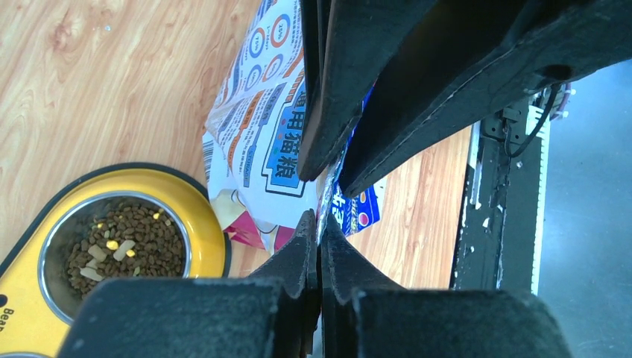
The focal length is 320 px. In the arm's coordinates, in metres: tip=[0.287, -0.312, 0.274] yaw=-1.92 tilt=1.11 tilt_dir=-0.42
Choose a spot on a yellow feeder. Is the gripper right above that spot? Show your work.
Yellow feeder: pixel (40, 302)
Spot straight below the gripper: (288, 239)
Offset right in the picture ≈ -0.235 m
Offset up in the picture ≈ -0.065 m
Picture right, in the arm's axes = (cos(yaw), sin(yaw)) = (cos(-1.92), sin(-1.92)) = (-0.342, -0.940)
Picture up, in the arm's axes = (-sin(yaw), cos(yaw)) = (0.940, -0.342)
Move = offset right · picture right + offset up · picture up = -0.235 · (-0.342, -0.940) + (-0.065) · (0.940, -0.342) = (0.019, 0.243) m
New position = tip + move = (0.287, -0.312) + (0.019, 0.243) = (0.306, -0.069) m
Distance to move = √(0.019² + 0.243²) = 0.244 m
Lined up (within 0.02 m)? 0.244 ≥ 0.02, so no
